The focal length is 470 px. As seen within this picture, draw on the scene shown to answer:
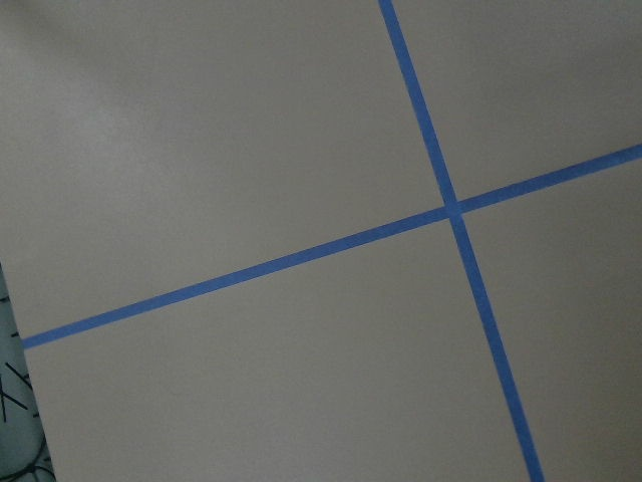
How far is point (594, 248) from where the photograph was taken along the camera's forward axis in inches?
13.48

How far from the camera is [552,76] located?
349mm

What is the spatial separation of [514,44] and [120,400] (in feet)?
1.418

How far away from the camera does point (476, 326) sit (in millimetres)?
356

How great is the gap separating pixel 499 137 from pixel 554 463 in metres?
0.247

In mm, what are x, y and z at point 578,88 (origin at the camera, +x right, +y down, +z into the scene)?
(191, -115, 346)

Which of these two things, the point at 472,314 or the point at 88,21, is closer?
the point at 472,314

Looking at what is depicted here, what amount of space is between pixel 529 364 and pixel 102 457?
364mm

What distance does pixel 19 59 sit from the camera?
0.423 metres

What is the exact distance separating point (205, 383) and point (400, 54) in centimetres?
31.1

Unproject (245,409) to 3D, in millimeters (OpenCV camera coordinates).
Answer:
(-63, 137, 386)

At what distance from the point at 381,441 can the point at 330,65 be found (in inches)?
11.87

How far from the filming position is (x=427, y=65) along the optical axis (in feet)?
1.193

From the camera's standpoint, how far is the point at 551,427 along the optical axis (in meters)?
0.346

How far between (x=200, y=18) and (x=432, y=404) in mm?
368

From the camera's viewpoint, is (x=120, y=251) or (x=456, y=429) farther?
(x=120, y=251)

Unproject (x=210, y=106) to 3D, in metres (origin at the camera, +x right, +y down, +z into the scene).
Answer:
(-0.094, -0.115, 0.392)

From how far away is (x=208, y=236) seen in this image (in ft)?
1.287

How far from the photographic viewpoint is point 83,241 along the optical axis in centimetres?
41.1

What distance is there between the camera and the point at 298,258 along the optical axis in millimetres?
379

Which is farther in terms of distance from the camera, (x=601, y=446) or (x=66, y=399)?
(x=66, y=399)
